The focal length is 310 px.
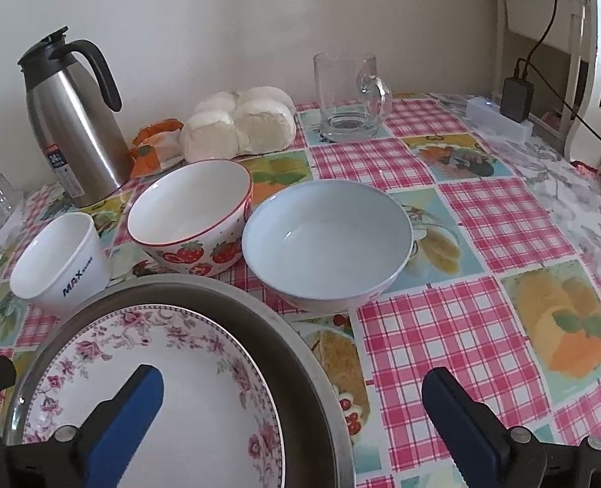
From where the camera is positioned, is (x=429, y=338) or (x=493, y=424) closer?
(x=493, y=424)

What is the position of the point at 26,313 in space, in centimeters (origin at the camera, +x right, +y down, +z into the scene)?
(-33.3, 7.4, 26.3)

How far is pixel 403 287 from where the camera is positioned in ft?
0.762

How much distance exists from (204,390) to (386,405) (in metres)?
0.112

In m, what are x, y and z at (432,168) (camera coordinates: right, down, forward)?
(0.153, -0.090, 0.335)

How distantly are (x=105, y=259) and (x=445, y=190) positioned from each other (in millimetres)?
364

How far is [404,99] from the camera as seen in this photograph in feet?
1.641

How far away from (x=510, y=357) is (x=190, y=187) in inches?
12.36

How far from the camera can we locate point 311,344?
210 mm

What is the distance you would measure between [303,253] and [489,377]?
163 millimetres

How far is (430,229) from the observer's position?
0.273 metres

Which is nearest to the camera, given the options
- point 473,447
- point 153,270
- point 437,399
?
point 473,447

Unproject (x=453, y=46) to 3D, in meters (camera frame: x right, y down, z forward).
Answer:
(0.317, -0.419, 0.496)

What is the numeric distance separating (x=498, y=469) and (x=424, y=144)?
0.399 metres

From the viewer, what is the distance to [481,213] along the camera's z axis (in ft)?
0.919

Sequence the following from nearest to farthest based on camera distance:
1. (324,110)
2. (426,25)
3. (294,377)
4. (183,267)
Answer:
(294,377) < (183,267) < (324,110) < (426,25)

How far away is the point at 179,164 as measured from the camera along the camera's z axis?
0.425m

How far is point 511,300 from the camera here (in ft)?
0.682

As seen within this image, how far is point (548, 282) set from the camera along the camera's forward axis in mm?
212

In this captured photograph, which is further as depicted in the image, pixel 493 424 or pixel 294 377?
pixel 294 377

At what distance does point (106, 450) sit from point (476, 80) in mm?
782

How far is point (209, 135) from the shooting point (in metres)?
0.362
